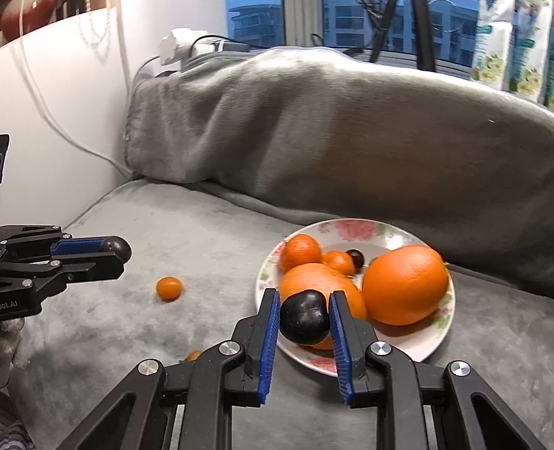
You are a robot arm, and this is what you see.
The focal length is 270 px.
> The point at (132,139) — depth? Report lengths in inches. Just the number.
17.0
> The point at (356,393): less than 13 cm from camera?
yes
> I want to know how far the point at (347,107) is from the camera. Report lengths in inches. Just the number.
9.0
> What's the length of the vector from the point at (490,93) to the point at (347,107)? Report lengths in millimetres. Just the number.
139
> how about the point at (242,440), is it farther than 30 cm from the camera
no
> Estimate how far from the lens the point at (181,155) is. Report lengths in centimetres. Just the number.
40.8
